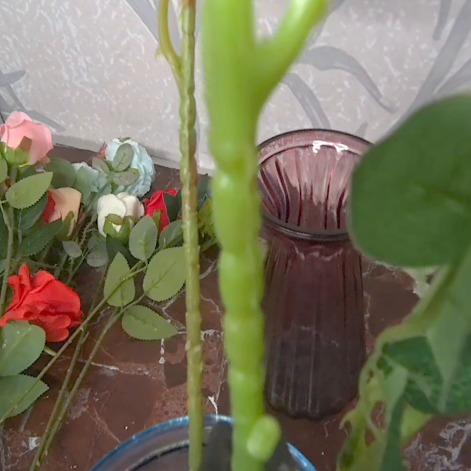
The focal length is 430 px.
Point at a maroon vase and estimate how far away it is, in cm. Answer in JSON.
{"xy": [305, 162], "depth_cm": 29.8}
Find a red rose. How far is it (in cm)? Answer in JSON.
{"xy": [45, 304], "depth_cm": 38.5}
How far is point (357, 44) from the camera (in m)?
0.478
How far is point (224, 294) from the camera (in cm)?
6.8
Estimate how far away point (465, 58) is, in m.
0.445
